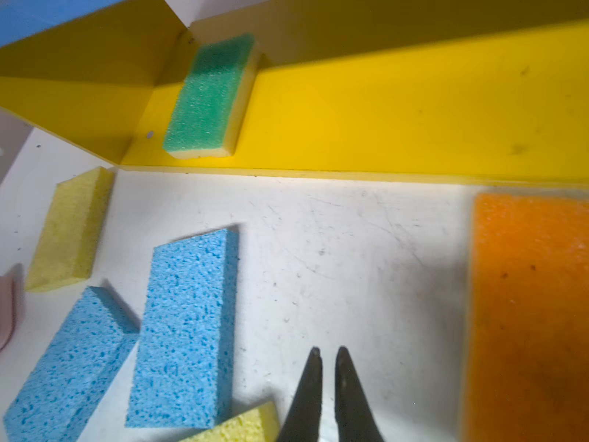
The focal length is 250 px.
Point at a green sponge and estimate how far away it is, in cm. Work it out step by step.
Position in the image: (212, 100)
Opposite edges: (195, 157), (229, 39)
Apparent size = sqrt((229 - 195)**2 + (157 - 39)**2) = 123 px
Actual size ~ 11.9 cm
Depth = focal length * actual size / apparent size = 250 * 11.9 / 123 = 24.2 cm
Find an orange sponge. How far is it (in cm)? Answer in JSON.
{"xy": [568, 376], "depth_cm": 10.3}
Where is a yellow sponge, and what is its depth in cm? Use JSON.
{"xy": [65, 252], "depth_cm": 25.8}
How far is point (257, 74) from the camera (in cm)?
24.7
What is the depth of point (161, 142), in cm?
26.9
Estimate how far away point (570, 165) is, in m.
0.13
